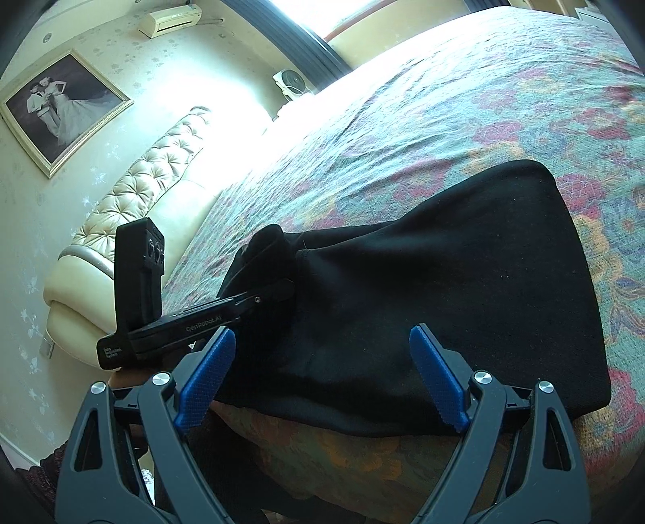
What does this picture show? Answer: A gripper with blue pads is in front of a bed with a floral cover, where a folded black cloth lies beside a hand-held black device, with a tufted headboard and a framed picture behind.
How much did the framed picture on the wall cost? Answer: Can't tell from the photo
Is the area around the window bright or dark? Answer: Very bright
Which object lies further away from the lens, pixel (321, 465) or the padded cream headboard located at (133, 201)? Answer: the padded cream headboard located at (133, 201)
